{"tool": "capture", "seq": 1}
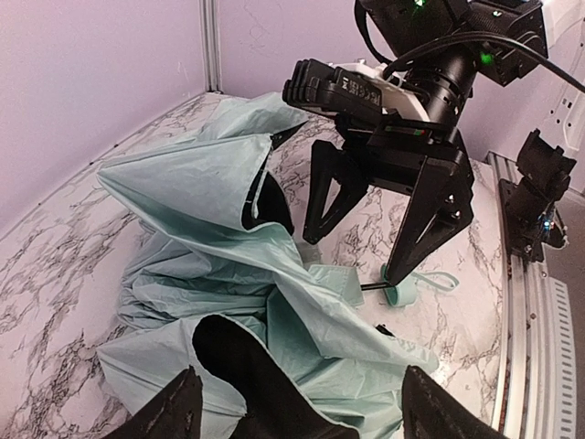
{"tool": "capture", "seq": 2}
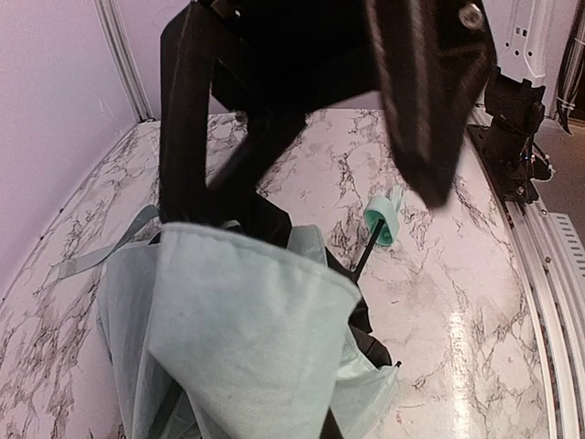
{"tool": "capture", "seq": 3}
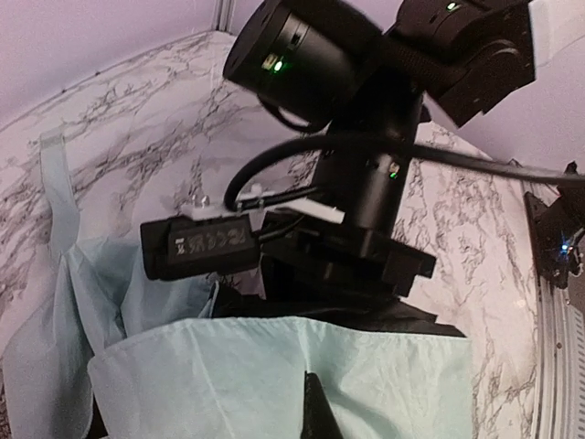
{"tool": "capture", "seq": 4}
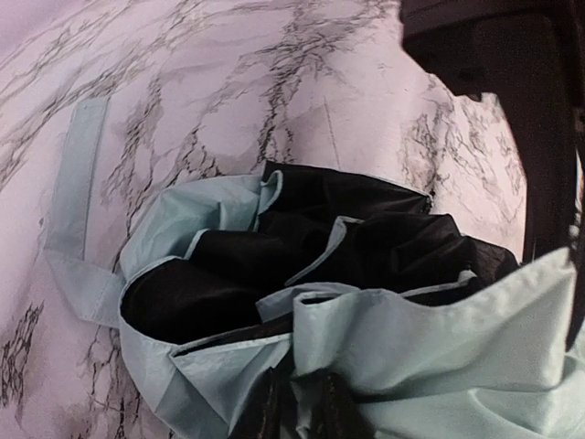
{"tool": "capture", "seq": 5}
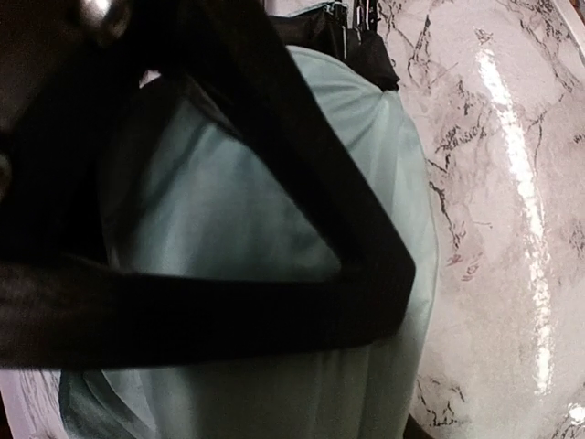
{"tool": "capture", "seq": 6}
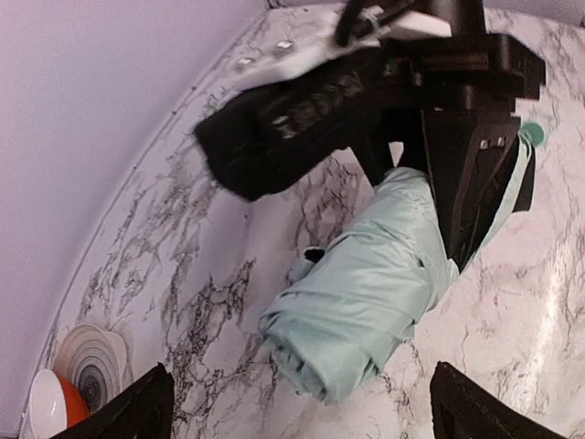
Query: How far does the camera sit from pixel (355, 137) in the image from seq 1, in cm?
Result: 22.5 cm.
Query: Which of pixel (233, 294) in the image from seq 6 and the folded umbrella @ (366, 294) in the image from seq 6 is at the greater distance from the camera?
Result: Pixel (233, 294) in the image from seq 6.
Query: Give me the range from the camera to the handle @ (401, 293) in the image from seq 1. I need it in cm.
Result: 30.7 cm.
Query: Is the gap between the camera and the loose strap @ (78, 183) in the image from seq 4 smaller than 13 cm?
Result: No.
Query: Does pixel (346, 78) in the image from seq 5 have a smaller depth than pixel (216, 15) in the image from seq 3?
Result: Yes.
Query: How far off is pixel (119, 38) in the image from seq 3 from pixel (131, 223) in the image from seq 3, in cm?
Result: 39.5 cm.
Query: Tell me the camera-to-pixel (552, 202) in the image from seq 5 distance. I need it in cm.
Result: 7.2 cm.
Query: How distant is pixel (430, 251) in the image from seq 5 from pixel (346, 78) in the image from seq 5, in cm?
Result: 6.1 cm.
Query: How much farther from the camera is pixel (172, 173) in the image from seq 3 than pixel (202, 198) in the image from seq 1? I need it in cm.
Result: 12.7 cm.
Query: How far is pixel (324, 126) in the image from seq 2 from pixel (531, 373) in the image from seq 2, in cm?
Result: 47.4 cm.
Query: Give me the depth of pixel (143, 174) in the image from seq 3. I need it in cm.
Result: 27.8 cm.
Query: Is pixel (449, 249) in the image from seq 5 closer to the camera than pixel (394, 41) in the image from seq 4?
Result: Yes.
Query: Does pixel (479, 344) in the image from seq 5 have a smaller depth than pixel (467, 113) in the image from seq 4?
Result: Yes.
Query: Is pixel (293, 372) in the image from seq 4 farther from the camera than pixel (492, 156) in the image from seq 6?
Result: No.
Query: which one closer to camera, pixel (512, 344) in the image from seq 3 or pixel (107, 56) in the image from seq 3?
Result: Pixel (512, 344) in the image from seq 3.
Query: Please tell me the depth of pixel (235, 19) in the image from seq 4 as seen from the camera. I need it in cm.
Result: 27.2 cm.
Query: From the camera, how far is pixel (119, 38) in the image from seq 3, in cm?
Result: 40.4 cm.
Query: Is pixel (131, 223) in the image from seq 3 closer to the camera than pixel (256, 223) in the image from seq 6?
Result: Yes.
